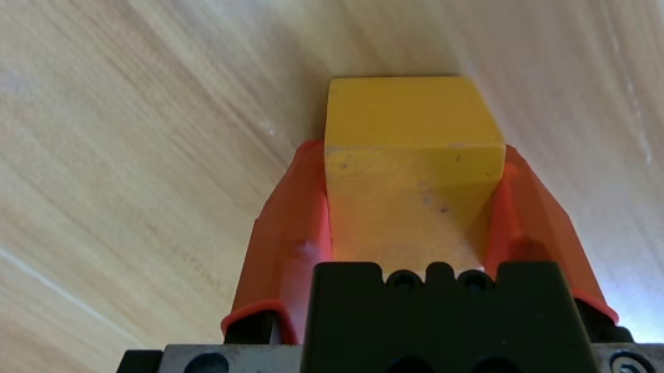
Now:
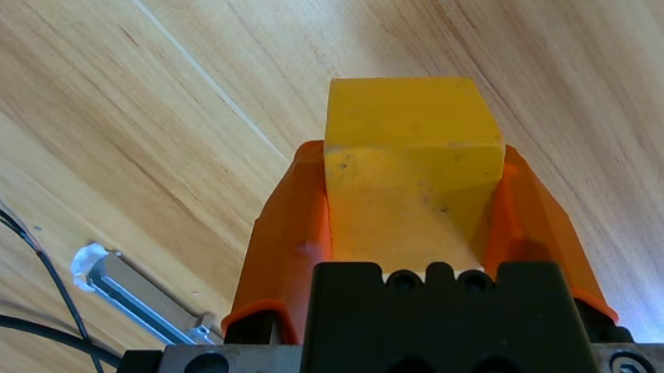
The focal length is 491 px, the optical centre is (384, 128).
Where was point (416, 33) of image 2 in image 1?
hidden
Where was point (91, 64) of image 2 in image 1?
out of view
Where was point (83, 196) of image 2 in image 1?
out of view
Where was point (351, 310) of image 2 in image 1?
on the gripper
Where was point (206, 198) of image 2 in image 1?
out of view
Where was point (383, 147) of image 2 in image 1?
moved
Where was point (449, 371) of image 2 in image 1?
on the gripper
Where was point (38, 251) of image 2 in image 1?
out of view
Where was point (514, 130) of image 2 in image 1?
hidden
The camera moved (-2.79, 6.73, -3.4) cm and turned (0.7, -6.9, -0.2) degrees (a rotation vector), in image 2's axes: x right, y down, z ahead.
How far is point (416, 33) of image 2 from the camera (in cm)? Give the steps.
In image 1: hidden, so can't triangulate
Depth ≈ 19.6 cm
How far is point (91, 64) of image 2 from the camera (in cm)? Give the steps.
In image 1: out of view, so can't triangulate
Depth ≈ 20.7 cm
